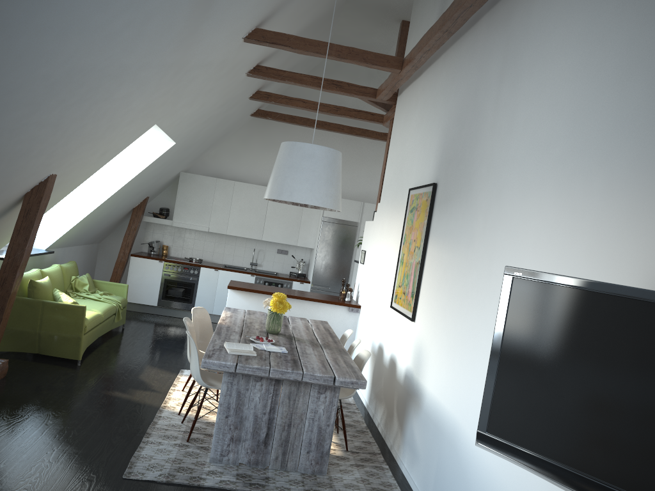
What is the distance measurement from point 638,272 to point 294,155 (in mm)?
3114

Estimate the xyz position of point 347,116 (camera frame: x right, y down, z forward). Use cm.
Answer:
(29, -190, 834)

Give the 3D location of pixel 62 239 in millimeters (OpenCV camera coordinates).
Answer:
(-3483, -80, 7453)

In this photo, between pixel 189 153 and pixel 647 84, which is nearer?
pixel 647 84

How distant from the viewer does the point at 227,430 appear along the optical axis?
4.01 m

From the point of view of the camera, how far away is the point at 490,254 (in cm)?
346

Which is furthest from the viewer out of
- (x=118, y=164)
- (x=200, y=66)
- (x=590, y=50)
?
(x=118, y=164)

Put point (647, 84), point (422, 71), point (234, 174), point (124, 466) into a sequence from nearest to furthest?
point (647, 84) < point (124, 466) < point (422, 71) < point (234, 174)

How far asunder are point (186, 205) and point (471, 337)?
22.3 feet

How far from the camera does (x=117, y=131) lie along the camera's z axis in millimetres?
5270

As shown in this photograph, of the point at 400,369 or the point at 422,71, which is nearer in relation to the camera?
the point at 400,369

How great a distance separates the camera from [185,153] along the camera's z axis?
27.5ft

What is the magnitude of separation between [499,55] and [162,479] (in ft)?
11.7

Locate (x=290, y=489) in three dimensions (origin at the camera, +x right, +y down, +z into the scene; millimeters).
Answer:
(-250, 1633, 3797)

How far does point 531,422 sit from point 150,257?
26.5ft

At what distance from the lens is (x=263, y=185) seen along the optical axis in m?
9.99

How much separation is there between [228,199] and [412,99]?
4.28m

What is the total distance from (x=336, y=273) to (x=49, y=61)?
6542 millimetres

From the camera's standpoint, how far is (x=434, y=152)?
16.4ft

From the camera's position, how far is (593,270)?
238 centimetres

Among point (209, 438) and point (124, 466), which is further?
point (209, 438)

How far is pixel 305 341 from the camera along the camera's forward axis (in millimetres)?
4949

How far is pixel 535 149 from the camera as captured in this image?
3.09m
